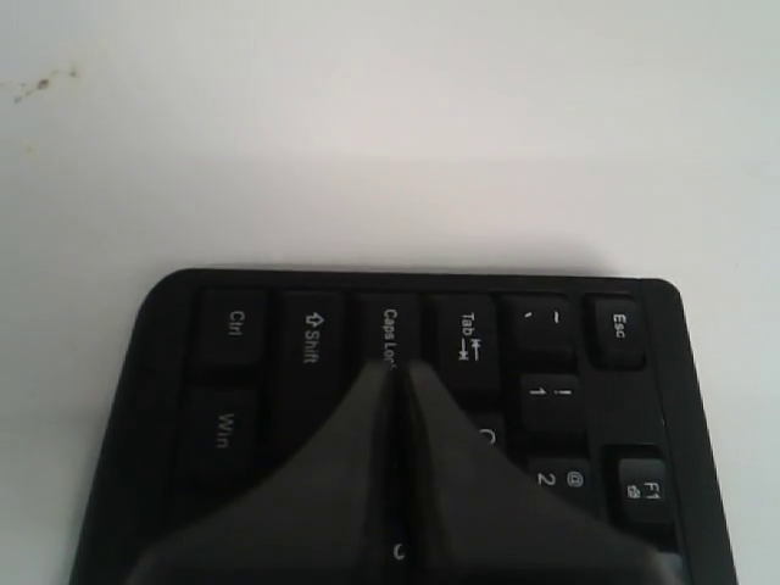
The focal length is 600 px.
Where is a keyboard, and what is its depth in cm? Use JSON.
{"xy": [569, 371], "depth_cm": 14.7}
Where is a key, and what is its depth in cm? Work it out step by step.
Location: (467, 338)
Opposite edges: (463, 295), (471, 404)
Size in the image = √((471 − 463)² + (404 − 295)²) = 109 px
True size ≈ 2.7 cm
Distance = focal length × true size / size in the image = 600 × 2.7 / 109 = 14.9 cm
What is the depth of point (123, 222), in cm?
17.4
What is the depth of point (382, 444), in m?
0.086
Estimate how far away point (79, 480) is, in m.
0.147
